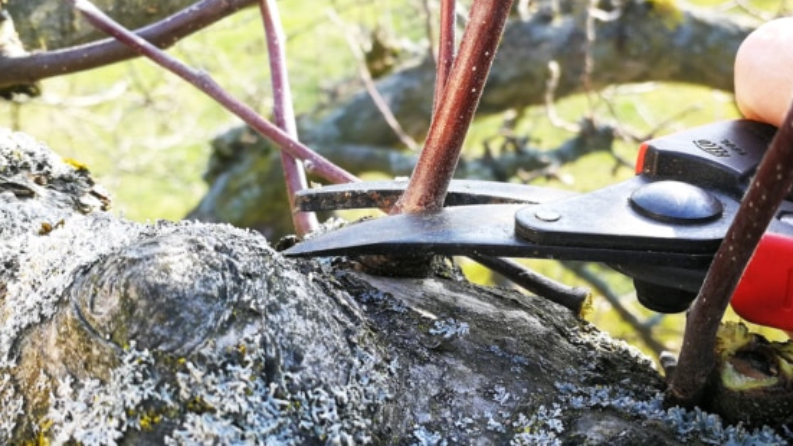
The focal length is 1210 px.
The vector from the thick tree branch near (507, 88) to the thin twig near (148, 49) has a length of 34.6 cm.
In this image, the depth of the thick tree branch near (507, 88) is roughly 63.6 cm.
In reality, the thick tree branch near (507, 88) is 8.0 cm wide.
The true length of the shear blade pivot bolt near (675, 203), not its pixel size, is 2.0 cm.
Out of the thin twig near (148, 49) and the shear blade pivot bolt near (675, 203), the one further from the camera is the thin twig.
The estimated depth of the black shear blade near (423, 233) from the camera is 25.5 cm.
